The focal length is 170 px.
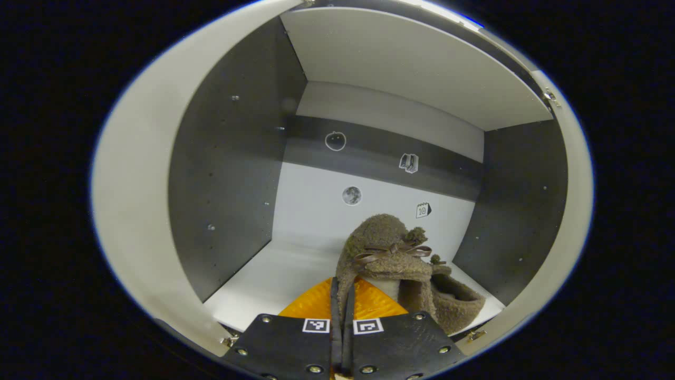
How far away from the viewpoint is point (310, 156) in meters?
0.336

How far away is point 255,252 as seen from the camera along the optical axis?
29.3 centimetres

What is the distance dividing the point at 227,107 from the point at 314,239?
331mm

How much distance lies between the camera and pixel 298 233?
0.365 meters

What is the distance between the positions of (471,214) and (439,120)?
0.281 meters

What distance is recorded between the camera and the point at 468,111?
0.747ft

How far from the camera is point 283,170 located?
1.110ft

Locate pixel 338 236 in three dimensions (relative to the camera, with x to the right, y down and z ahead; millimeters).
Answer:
(1, 107, 362)

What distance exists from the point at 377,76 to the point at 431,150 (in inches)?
8.59

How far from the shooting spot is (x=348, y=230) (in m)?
0.360

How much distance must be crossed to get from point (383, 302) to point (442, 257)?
0.375 m

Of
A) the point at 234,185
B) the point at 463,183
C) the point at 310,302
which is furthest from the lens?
the point at 463,183

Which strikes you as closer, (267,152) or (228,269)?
(228,269)

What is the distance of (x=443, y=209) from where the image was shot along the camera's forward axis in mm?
345

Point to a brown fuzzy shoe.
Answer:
[387,253]

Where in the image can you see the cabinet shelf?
(274, 279)

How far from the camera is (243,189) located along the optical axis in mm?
215

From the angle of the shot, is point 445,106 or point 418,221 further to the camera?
point 418,221

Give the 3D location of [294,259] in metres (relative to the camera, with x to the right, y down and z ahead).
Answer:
(-0.094, 0.161, 0.328)
